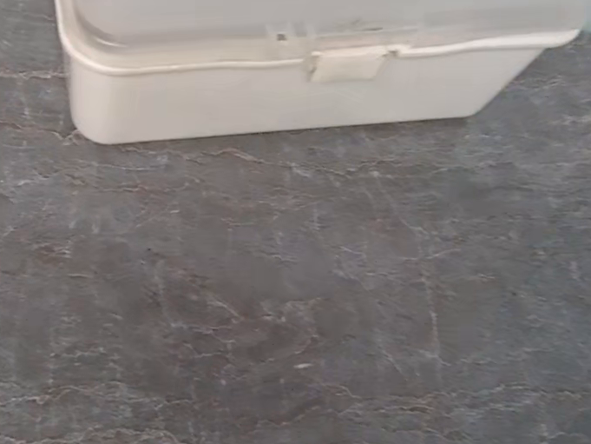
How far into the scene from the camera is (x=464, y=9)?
30.9cm

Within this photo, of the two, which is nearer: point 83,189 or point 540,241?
point 83,189

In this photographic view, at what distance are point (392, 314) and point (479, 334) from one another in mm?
44

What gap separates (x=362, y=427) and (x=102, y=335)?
0.123 metres

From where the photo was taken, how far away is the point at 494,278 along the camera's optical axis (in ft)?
1.183

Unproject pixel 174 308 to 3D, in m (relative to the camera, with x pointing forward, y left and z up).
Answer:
(0.281, 0.059, -0.039)

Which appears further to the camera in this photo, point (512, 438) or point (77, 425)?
point (512, 438)

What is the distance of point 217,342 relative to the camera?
0.282 metres

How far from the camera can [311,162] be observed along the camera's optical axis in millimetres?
355

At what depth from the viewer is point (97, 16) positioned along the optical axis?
0.236 meters

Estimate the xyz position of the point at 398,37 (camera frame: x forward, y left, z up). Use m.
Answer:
(0.306, -0.044, 0.082)

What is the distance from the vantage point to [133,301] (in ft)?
0.903

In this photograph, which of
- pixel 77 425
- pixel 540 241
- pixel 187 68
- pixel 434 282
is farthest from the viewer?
pixel 540 241

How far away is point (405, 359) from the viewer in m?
0.317

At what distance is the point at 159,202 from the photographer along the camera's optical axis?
1.002ft

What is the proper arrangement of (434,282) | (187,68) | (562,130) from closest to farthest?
(187,68), (434,282), (562,130)

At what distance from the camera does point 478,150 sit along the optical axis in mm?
404

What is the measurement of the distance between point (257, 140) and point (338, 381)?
0.430ft

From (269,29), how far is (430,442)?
0.188 m

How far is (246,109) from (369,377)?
13.7 cm

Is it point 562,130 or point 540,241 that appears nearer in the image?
point 540,241

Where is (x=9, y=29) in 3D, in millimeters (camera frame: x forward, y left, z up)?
(323, 172, 112)

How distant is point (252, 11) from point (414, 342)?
17.0 cm
